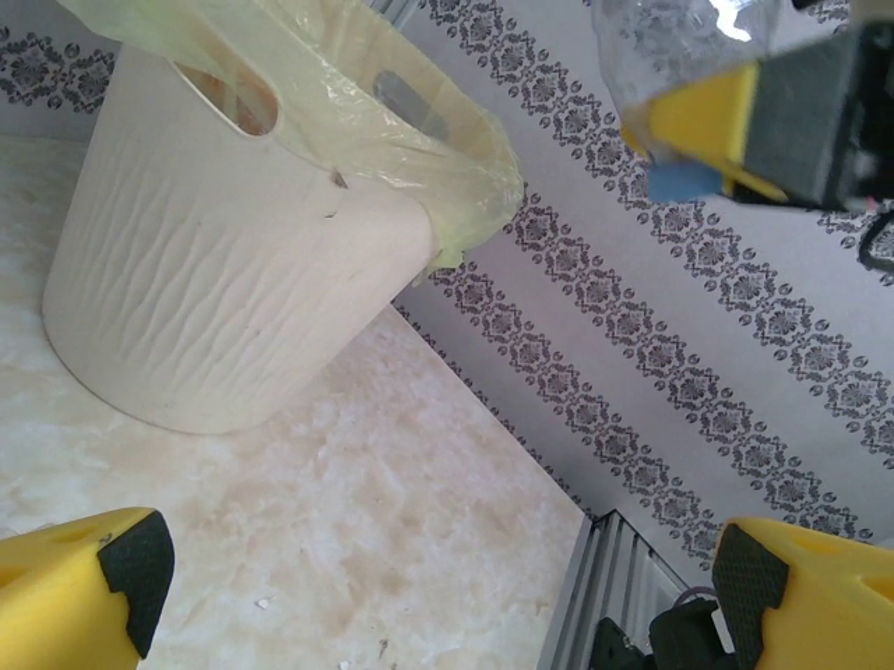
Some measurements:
For the held bottle seen at (x=671, y=42) to be centred across the width of the image, it must move to the left.
The correct sideways move for the gripper to avoid the cream bin seen at (x=238, y=265) is to the right.
In this shot, the vertical image direction of the held bottle seen at (x=671, y=42) with respect to the cream bin seen at (x=238, y=265) is up.
